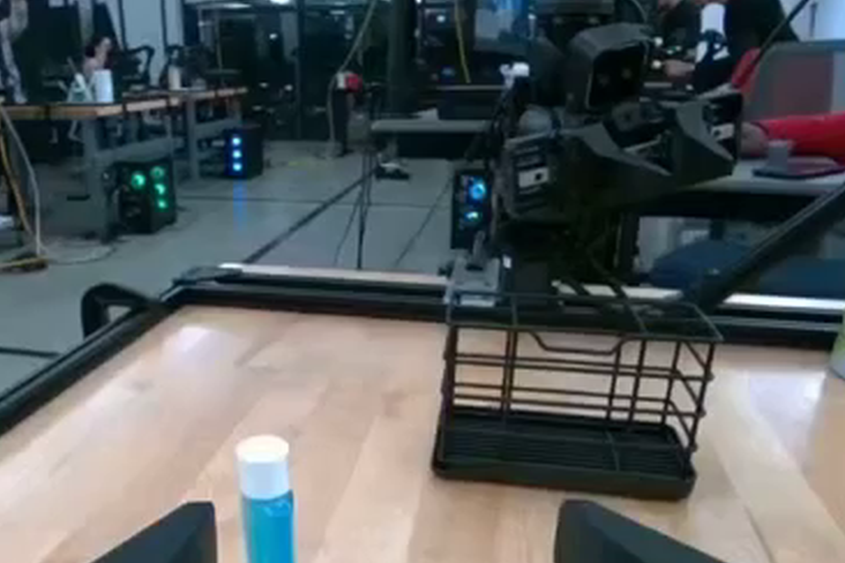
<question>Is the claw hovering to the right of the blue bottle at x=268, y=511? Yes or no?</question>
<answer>Yes.</answer>
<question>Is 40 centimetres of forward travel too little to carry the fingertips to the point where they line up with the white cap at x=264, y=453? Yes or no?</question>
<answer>No.</answer>
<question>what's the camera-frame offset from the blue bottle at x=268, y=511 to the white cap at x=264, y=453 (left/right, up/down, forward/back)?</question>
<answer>Left: 0.2 centimetres, up: 2.5 centimetres, back: 0.4 centimetres.</answer>
